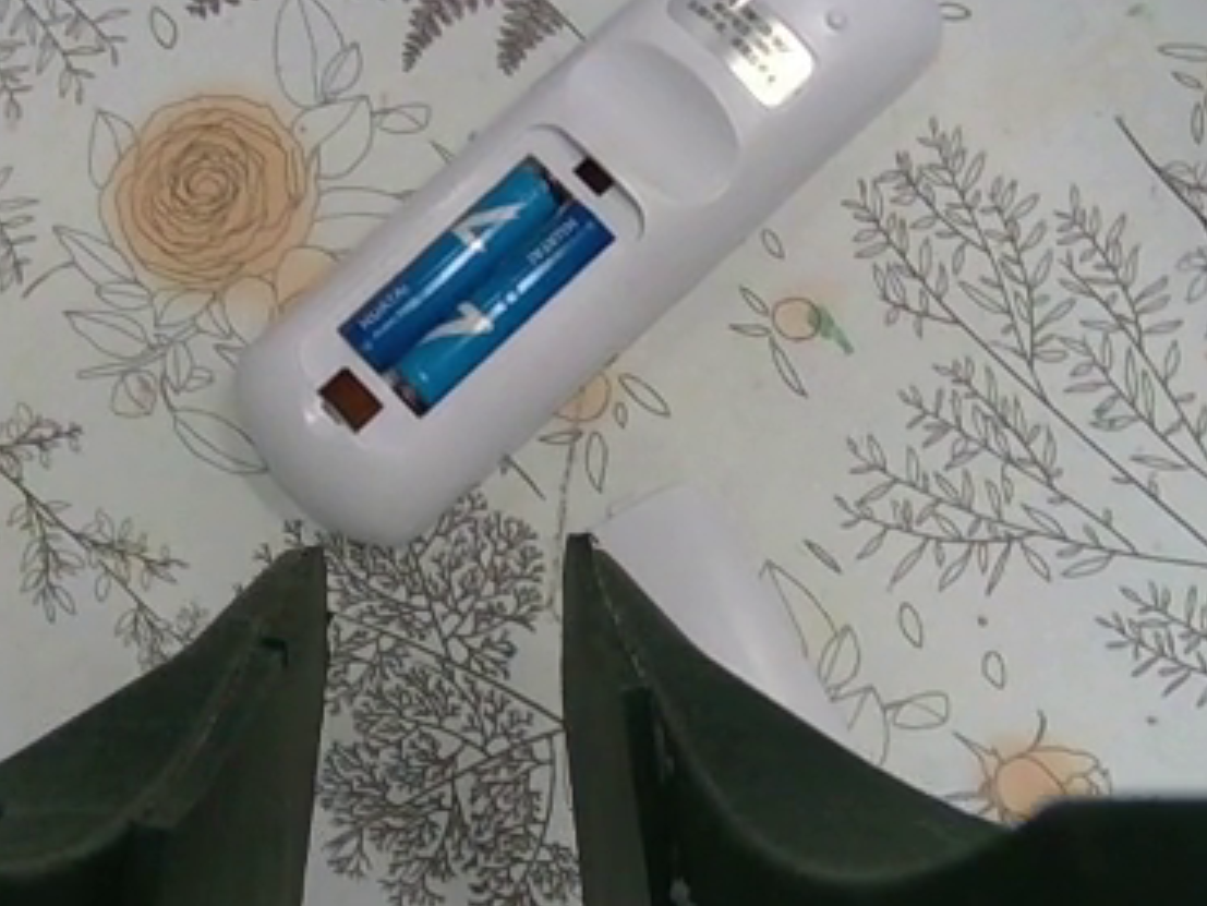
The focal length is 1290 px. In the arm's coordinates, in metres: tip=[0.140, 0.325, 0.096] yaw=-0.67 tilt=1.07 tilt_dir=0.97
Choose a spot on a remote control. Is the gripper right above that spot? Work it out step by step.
Remote control: pixel (587, 256)
Going straight down, the gripper lands at: (501, 611)
Offset right in the picture ≈ 0.016 m
Offset up in the picture ≈ 0.059 m
Picture right, in the arm's axes = (cos(yaw), sin(yaw)) = (cos(-0.67), sin(-0.67)) = (0.784, -0.621)
Picture up, in the arm's axes = (-sin(yaw), cos(yaw)) = (0.621, 0.784)
Move = offset right * picture right + offset up * picture up = 0.016 * (0.784, -0.621) + 0.059 * (0.621, 0.784) = (0.049, 0.036) m
New position = tip + move = (0.140, 0.325) + (0.049, 0.036) = (0.189, 0.361) m
Length of the move = sqrt(0.049^2 + 0.036^2) = 0.061 m
Lined up (within 0.02 m)? 0.061 >= 0.02, so no
